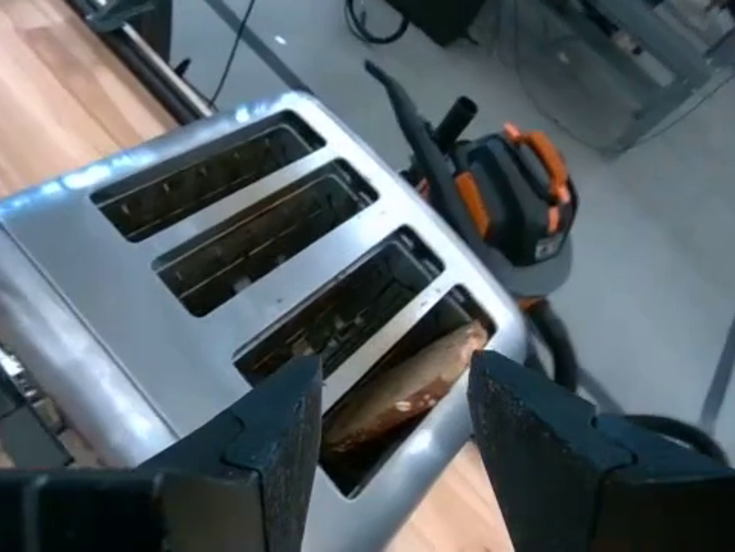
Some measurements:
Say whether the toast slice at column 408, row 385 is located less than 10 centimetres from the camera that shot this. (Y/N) N
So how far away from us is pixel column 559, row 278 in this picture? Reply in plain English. Along the camera's viewing axis, pixel column 559, row 278 is 132.3 centimetres out.
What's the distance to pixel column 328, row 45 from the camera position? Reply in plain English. The camera sees pixel column 328, row 45 at a depth of 217.6 centimetres.
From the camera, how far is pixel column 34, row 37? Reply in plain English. Pixel column 34, row 37 has a depth from the camera of 48.8 centimetres.
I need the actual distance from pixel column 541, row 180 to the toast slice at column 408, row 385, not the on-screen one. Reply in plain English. Straight-line distance, pixel column 541, row 180 to the toast slice at column 408, row 385: 110.2 centimetres.
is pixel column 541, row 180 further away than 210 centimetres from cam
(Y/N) N
